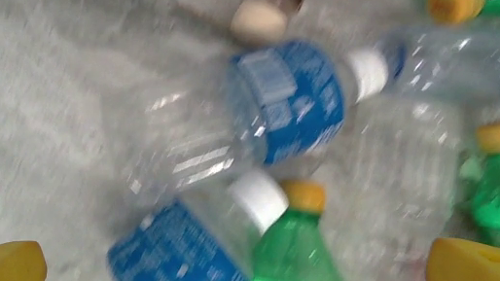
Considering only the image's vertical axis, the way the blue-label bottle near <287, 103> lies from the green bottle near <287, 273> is up.
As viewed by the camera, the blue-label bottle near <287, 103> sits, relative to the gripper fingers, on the right.
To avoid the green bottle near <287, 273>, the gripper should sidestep left.
